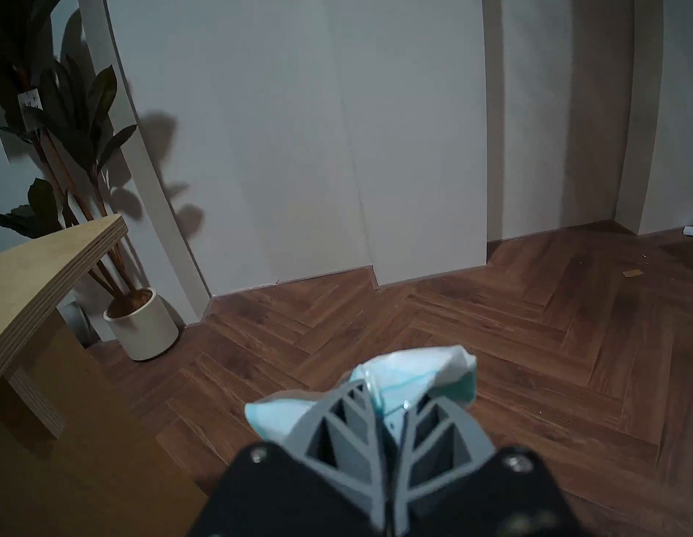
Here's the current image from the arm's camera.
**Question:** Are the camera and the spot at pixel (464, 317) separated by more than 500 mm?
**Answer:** Yes

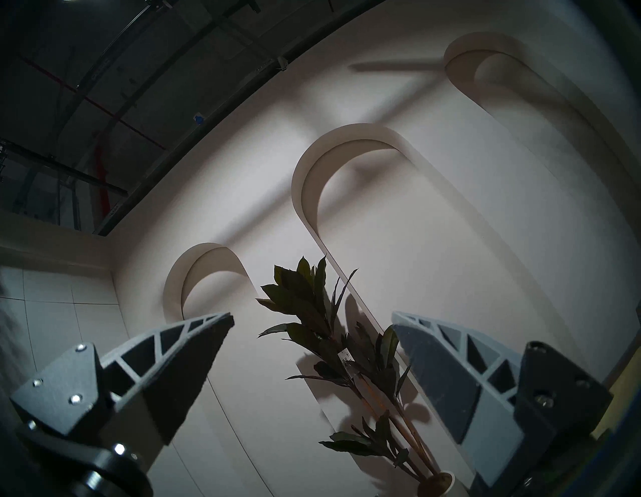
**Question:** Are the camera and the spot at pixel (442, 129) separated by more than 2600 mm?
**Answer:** No

